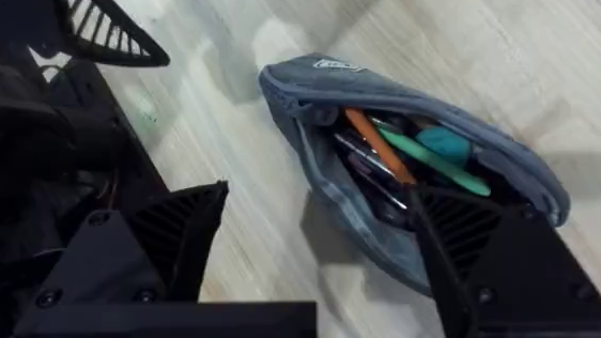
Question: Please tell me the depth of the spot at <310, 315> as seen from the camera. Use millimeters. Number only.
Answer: 107

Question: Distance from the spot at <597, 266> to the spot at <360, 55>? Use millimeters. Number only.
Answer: 239

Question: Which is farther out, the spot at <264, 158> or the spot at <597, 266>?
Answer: spot at <264, 158>

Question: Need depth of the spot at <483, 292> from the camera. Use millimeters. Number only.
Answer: 123

